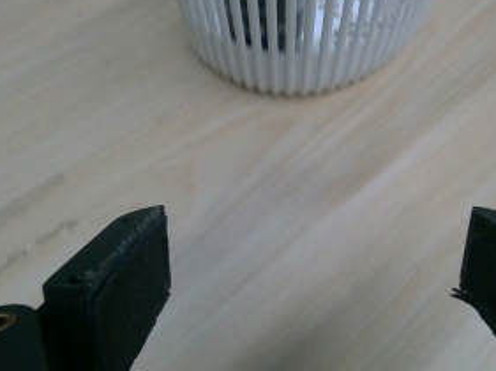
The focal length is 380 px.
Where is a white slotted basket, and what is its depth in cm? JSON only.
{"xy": [297, 41], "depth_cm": 16.9}
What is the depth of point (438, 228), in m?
0.17
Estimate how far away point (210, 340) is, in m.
0.15
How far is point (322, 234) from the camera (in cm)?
16.9
